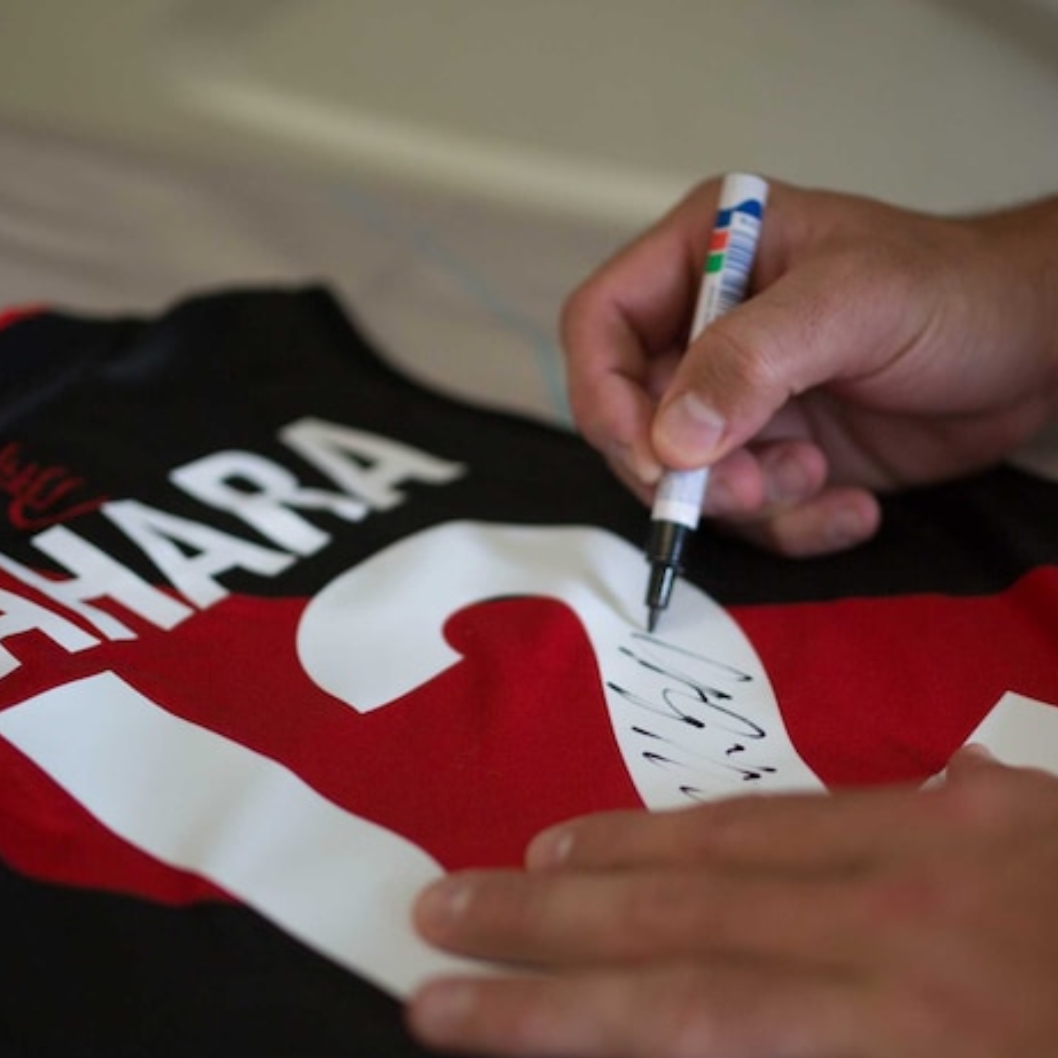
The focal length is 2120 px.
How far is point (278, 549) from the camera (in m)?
0.55
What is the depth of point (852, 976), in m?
0.38
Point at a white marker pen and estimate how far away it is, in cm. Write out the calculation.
Location: (708, 306)
Opposite edges: (648, 632), (749, 177)
Span in the image = √((749 − 648)² + (632 − 177)²) = 466 px
True span ≈ 12.5 cm
Distance = focal length × true span / span in the image = 2120 × 12.5 / 466 = 56.9 cm
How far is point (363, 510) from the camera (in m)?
0.57
